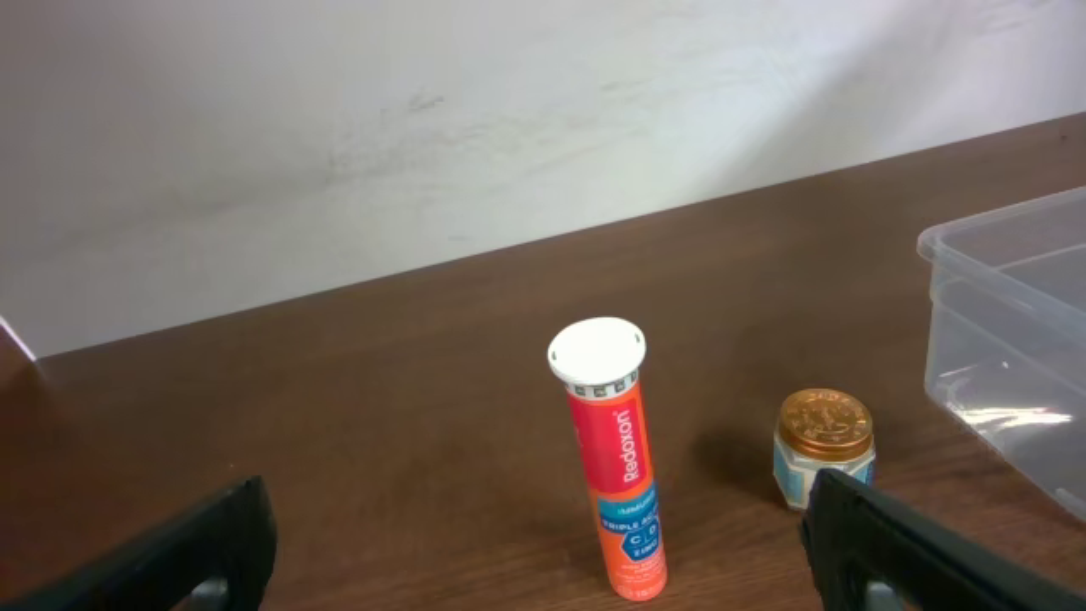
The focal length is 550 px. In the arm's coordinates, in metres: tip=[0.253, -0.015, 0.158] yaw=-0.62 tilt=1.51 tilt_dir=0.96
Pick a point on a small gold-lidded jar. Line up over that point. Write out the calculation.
Small gold-lidded jar: pixel (823, 438)
Going straight down, the gripper lands: below the image
Error right in the image ≈ 0.102 m
Error up in the image ≈ 0.113 m
Image right, in the arm's axes = (cos(yaw), sin(yaw)) = (cos(-0.62), sin(-0.62)) = (0.814, -0.581)
Image up, in the arm's axes = (-sin(yaw), cos(yaw)) = (0.581, 0.814)
Move = error right × image right + error up × image up = 0.102 × (0.814, -0.581) + 0.113 × (0.581, 0.814) = (0.149, 0.033) m
New position = tip + move = (0.253, -0.015) + (0.149, 0.033) = (0.402, 0.018) m
Distance to move = √(0.149² + 0.033²) = 0.153 m
Already lined up (within 0.02 m)? 0.153 ≥ 0.02, so no
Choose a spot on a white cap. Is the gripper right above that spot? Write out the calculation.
White cap: pixel (598, 348)
Going straight down, the gripper lands: below the image
Error right in the image ≈ 0.013 m
Error up in the image ≈ 0.085 m
Image right, in the arm's axes = (cos(yaw), sin(yaw)) = (cos(-0.62), sin(-0.62)) = (0.814, -0.581)
Image up, in the arm's axes = (-sin(yaw), cos(yaw)) = (0.581, 0.814)
Move = error right × image right + error up × image up = 0.013 × (0.814, -0.581) + 0.085 × (0.581, 0.814) = (0.060, 0.062) m
New position = tip + move = (0.253, -0.015) + (0.060, 0.062) = (0.313, 0.047) m
Distance to move = √(0.060² + 0.062²) = 0.086 m
Lined up (within 0.02 m)? 0.086 ≥ 0.02, so no
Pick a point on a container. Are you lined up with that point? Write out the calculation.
Container: pixel (1005, 375)
Going straight down, the gripper lands: below the image
Error right in the image ≈ 0.196 m
Error up in the image ≈ 0.139 m
Image right, in the arm's axes = (cos(yaw), sin(yaw)) = (cos(-0.62), sin(-0.62)) = (0.814, -0.581)
Image up, in the arm's axes = (-sin(yaw), cos(yaw)) = (0.581, 0.814)
Move = error right × image right + error up × image up = 0.196 × (0.814, -0.581) + 0.139 × (0.581, 0.814) = (0.240, -0.001) m
New position = tip + move = (0.253, -0.015) + (0.240, -0.001) = (0.493, -0.016) m
Distance to move = √(0.240² + (-0.001)²) = 0.240 m
Lined up (within 0.02 m)? 0.240 ≥ 0.02, so no
